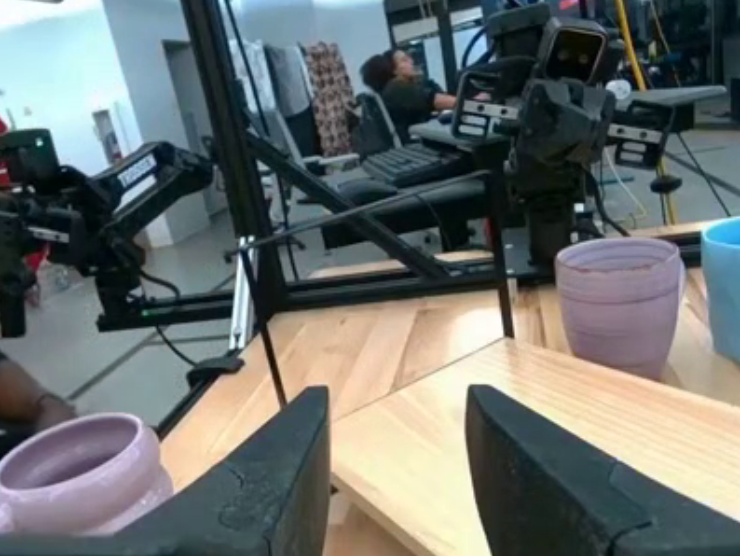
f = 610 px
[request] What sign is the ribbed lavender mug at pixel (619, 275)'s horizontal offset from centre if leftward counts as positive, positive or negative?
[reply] negative
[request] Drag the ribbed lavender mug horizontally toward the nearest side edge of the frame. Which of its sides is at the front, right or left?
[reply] right
